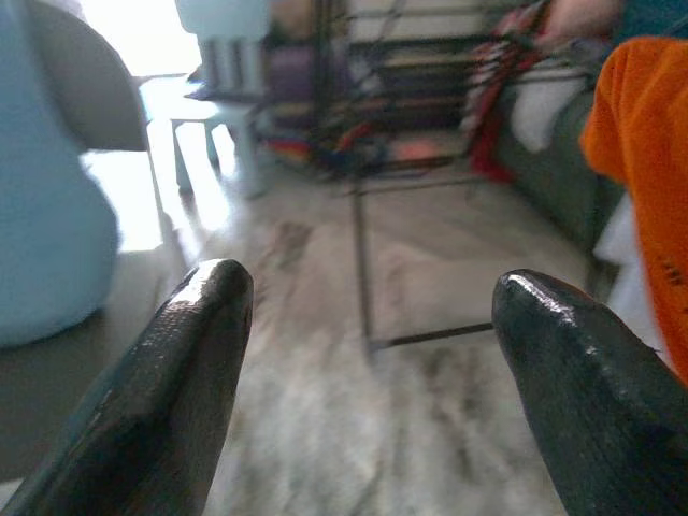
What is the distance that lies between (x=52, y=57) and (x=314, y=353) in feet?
2.232

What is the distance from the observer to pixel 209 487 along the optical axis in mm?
74

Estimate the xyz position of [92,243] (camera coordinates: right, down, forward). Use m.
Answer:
(-0.285, -0.015, 0.484)

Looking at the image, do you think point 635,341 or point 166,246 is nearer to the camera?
point 635,341

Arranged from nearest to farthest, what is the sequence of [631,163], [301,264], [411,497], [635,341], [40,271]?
[635,341] → [631,163] → [40,271] → [411,497] → [301,264]

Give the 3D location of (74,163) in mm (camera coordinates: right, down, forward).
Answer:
(-299, -102, 475)

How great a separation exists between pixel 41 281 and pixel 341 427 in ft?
1.817

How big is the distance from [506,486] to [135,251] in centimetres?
70.9

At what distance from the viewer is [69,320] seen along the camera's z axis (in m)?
0.495

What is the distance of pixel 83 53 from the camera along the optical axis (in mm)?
482

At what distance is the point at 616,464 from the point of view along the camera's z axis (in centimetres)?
5.9

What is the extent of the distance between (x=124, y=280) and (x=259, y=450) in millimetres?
404

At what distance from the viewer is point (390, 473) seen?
750mm

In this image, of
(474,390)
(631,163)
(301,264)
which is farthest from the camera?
(301,264)

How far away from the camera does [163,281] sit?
0.564 metres

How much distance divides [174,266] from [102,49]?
0.260 metres

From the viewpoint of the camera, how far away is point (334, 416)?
82.8 cm

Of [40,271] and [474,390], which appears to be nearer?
[40,271]

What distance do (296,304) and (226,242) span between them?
33.3 cm

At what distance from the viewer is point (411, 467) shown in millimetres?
758

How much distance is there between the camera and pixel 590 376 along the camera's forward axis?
0.065 meters

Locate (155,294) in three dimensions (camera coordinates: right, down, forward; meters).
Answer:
(-0.244, 0.048, 0.552)

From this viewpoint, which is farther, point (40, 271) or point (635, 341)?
point (40, 271)
